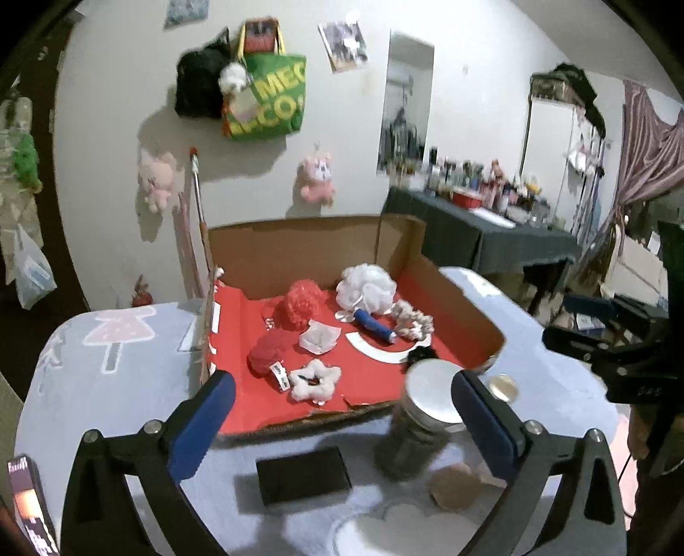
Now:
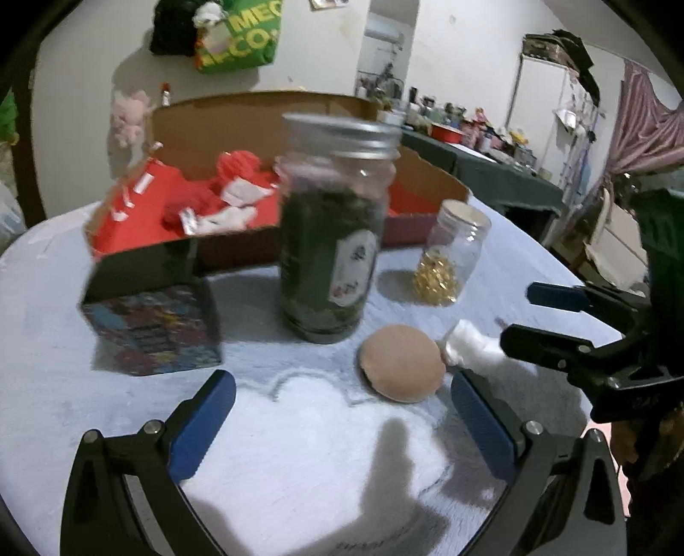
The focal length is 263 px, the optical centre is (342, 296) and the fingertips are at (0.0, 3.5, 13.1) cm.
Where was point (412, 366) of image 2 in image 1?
[461, 494]
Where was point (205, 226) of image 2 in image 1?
[300, 387]
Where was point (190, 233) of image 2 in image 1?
[285, 389]
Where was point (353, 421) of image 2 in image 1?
[429, 524]
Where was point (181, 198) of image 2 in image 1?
[267, 351]
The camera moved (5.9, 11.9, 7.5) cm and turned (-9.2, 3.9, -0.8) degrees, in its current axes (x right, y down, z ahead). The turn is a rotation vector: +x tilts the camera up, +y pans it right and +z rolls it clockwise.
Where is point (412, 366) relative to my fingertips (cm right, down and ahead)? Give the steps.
Same point in image 1: (461, 494)
Lens distortion: too large to triangulate
Estimated depth ≈ 14.8 cm
Right of the camera ≈ 4.1 cm
Down from the camera ≈ 4.1 cm
From the fingertips = (right, down, depth) - fingertips = (4.1, 4.1, 14.8) - (0.0, 3.5, 13.1) = (4.1, 0.6, 1.7) cm
Would the fingertips close on that exact spot? maybe
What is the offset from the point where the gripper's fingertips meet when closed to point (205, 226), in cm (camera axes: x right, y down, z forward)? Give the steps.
Same point in image 1: (300, 387)
Lens distortion: too large to triangulate
Estimated depth ≈ 21.3 cm
Right of the camera ≈ -12.7 cm
Down from the camera ≈ -6.5 cm
From the fingertips = (right, down, depth) - fingertips = (-12.7, -6.5, 21.3) - (0.0, 3.5, 13.1) = (-12.7, -10.0, 8.2) cm
Would the fingertips close on that exact spot? no
